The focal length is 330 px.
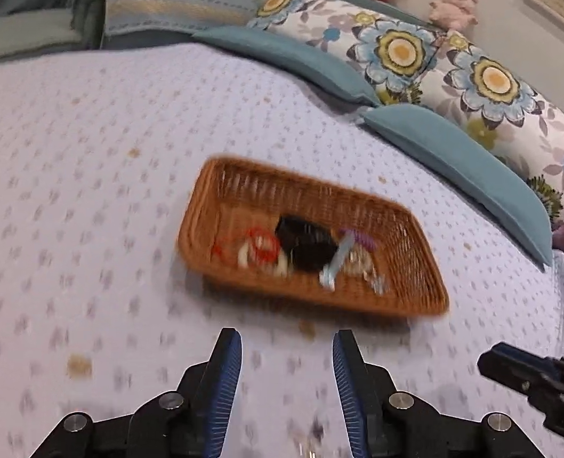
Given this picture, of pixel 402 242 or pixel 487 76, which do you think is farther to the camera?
pixel 487 76

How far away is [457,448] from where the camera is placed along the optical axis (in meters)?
0.06

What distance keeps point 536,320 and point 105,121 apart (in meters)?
0.87

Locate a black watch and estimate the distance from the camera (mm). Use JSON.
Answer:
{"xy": [305, 242], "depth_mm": 335}

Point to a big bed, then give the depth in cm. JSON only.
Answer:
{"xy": [30, 208], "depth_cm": 28.9}

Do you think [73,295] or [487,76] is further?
[487,76]

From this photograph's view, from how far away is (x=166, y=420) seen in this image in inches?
2.64

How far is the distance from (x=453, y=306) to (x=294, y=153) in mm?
402

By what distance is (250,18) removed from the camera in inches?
46.45

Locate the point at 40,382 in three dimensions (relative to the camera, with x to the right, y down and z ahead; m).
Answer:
(-0.180, 0.108, 0.175)

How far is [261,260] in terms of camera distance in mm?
332

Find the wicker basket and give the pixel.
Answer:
(211, 202)

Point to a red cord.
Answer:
(262,245)

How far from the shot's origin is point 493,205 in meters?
0.69

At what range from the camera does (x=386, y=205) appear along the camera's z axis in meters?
0.44

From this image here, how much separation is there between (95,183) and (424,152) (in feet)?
2.37

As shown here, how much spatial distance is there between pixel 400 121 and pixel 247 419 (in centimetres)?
78.8

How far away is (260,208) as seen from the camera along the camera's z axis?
421 millimetres

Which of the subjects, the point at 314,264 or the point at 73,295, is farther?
the point at 314,264

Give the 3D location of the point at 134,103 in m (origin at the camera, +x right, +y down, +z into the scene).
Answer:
(-0.282, -0.243, 0.553)

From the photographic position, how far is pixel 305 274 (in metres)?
0.35
